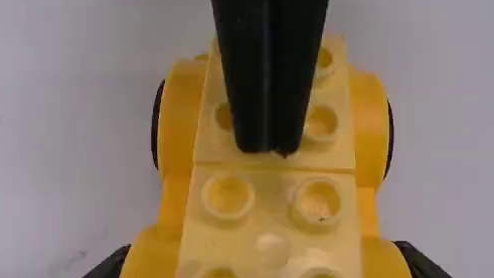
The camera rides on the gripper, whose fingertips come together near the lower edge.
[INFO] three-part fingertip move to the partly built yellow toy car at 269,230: right: 0.001 meters / up: 0.026 meters / back: 0.017 meters
